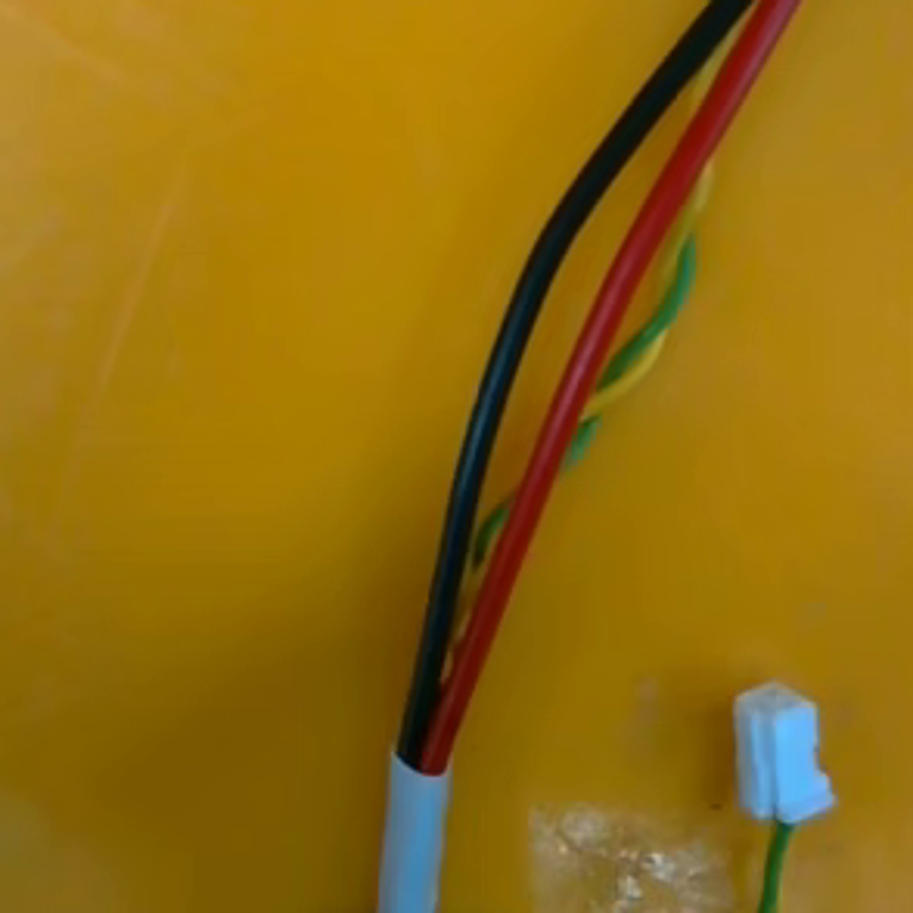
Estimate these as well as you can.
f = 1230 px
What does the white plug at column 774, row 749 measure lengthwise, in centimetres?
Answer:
1.0cm
